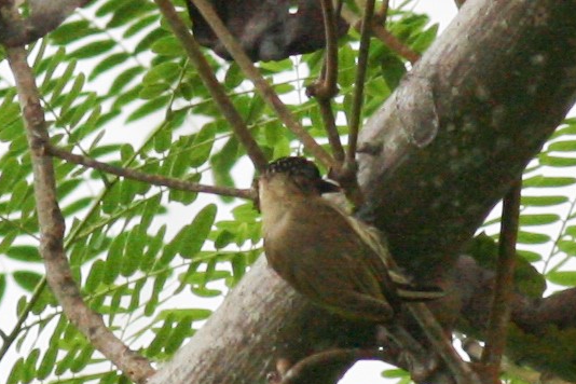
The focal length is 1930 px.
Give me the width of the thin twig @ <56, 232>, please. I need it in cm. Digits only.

1.0

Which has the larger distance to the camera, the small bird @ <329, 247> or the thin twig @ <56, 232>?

thin twig

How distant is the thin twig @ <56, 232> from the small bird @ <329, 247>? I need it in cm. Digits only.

23.4

